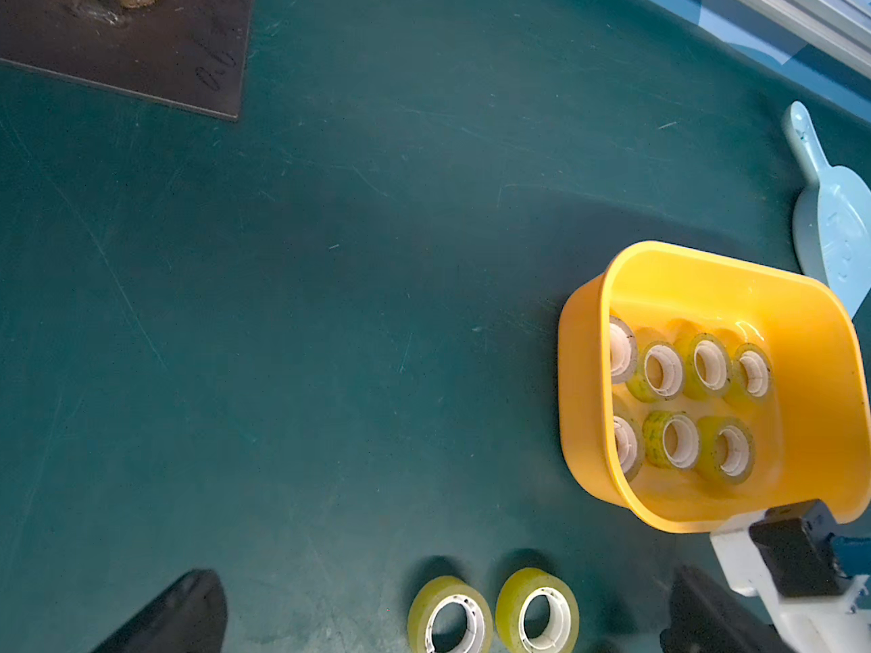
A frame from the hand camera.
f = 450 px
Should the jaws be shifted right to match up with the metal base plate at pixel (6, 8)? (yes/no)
no

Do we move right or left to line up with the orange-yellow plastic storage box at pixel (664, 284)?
right

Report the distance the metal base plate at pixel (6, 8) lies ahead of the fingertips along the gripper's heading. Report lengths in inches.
8.4 inches

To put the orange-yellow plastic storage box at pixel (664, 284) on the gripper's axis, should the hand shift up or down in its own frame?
down

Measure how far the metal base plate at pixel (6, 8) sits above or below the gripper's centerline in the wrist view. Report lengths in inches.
up by 4.4 inches

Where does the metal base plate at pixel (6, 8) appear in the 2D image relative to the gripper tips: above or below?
above

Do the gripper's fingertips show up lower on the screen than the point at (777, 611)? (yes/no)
no

